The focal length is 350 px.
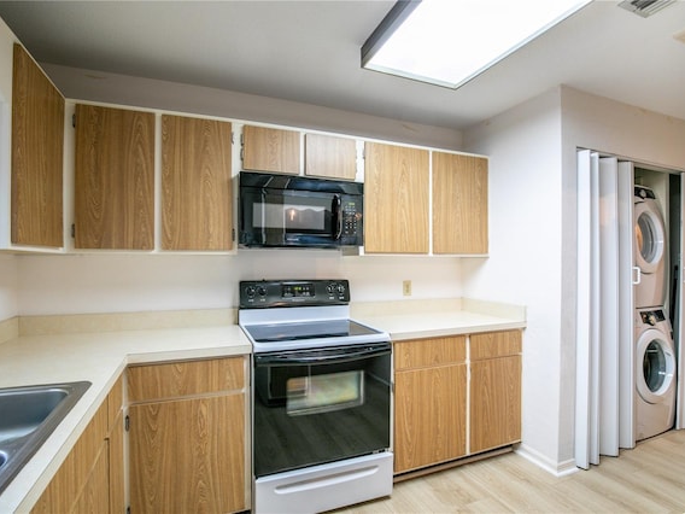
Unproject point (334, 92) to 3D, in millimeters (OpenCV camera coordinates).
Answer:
(-54, -1074, 2302)

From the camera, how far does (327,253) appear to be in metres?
2.49

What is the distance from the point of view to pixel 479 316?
8.65 feet

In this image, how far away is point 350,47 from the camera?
5.92ft

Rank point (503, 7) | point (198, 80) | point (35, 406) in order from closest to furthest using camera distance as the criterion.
point (35, 406) < point (503, 7) < point (198, 80)

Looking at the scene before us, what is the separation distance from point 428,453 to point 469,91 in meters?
2.26

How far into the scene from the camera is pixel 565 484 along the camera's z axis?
82.6 inches

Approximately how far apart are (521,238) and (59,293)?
286 centimetres

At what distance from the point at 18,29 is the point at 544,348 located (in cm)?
334

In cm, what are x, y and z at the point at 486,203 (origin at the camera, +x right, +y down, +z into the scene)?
(109, -41, 270)

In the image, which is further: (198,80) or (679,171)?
(679,171)

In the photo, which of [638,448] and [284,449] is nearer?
[284,449]

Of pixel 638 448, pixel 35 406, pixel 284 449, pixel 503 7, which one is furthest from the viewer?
pixel 638 448

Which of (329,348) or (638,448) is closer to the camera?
(329,348)

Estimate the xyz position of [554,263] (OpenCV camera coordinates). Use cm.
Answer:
(132, 4, 223)

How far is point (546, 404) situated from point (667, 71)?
2.09 meters

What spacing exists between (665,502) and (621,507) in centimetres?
28

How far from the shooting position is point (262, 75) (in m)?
2.08

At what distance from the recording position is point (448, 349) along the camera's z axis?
7.21 feet

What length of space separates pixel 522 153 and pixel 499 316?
1151 mm

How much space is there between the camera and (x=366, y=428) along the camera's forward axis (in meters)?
1.94

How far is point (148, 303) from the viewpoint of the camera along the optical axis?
6.83ft

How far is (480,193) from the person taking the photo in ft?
8.76
